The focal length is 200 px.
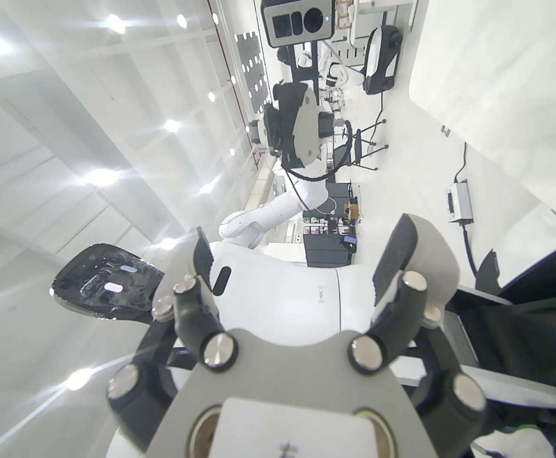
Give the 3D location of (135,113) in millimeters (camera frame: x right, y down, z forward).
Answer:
(-3266, -2066, 3972)

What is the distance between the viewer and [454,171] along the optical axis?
1375mm

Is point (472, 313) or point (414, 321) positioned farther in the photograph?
point (472, 313)

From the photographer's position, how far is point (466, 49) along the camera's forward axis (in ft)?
1.10

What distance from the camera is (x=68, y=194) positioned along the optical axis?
322.1 centimetres

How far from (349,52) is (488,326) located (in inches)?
154.95

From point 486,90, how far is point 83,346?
207.75 inches

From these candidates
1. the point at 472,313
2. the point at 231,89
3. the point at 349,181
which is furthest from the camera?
the point at 231,89

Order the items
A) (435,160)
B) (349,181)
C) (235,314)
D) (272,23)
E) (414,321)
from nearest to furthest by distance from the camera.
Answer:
(414,321) → (272,23) → (235,314) → (435,160) → (349,181)

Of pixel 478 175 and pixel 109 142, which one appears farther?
pixel 109 142

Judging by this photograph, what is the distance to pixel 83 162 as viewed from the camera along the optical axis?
3.37 meters

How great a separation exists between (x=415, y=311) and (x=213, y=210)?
6.50 m

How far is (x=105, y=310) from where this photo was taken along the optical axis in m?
0.47

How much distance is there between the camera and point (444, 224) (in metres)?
1.48

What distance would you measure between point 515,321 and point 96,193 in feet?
17.18

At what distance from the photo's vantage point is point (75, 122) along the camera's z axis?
3.24m

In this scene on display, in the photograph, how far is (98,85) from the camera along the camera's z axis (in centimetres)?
343.5

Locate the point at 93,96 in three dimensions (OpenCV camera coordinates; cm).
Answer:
(-350.5, -205.3, 337.2)

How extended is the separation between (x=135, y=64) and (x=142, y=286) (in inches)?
217.05

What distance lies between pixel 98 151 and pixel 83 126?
42.2 centimetres

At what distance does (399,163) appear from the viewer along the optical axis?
2346 millimetres

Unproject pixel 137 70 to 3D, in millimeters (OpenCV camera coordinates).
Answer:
(-3217, -2961, 3978)

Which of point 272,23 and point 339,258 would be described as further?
point 339,258
